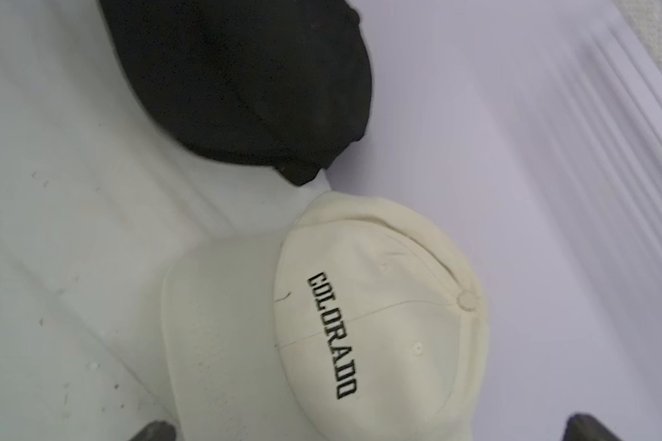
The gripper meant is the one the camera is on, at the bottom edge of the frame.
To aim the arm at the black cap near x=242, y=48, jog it 106 mm to the left and 45 mm up.
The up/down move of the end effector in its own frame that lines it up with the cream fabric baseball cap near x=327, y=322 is 105 mm down.
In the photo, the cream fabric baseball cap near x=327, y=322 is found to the left of the gripper.
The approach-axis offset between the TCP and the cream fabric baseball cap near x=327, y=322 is 157 mm.
